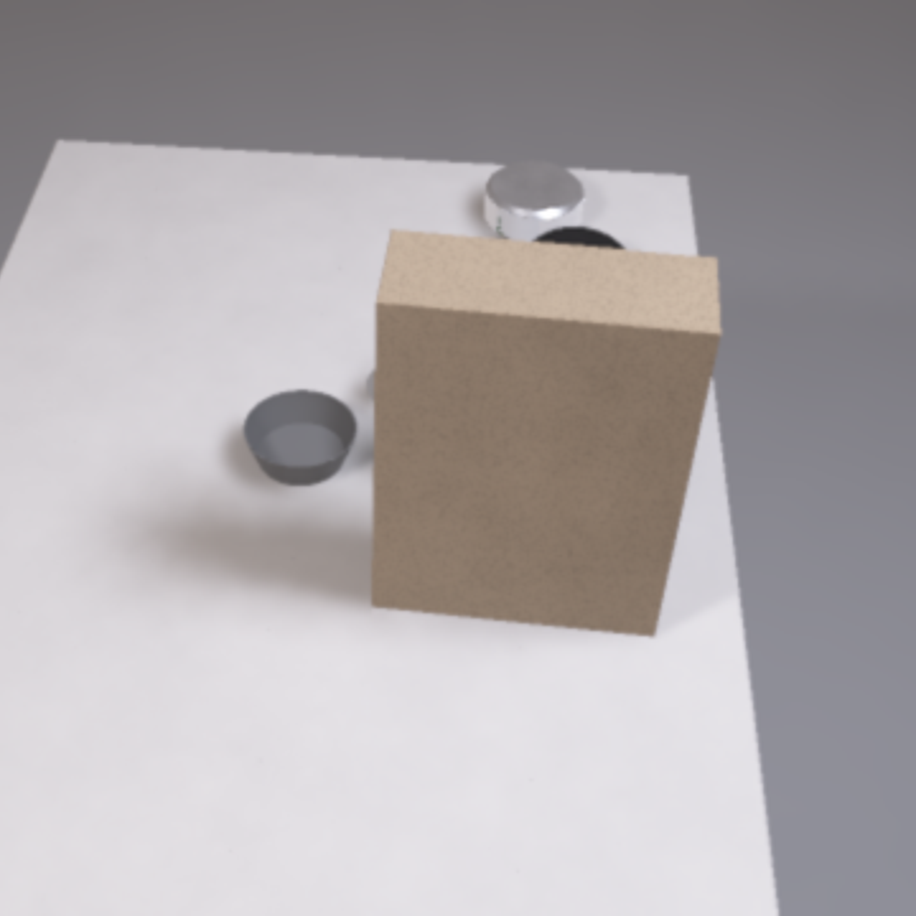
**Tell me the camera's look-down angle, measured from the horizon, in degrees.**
Around 44 degrees

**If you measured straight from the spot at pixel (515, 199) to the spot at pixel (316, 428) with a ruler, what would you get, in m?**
Around 0.304 m

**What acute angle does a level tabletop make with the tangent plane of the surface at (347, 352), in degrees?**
Around 0 degrees

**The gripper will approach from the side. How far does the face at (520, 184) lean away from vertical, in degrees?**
Around 90 degrees

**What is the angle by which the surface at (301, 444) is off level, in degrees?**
Around 0 degrees

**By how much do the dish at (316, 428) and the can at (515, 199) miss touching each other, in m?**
Around 0.275 m

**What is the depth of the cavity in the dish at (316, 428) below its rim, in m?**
Around 0.025 m

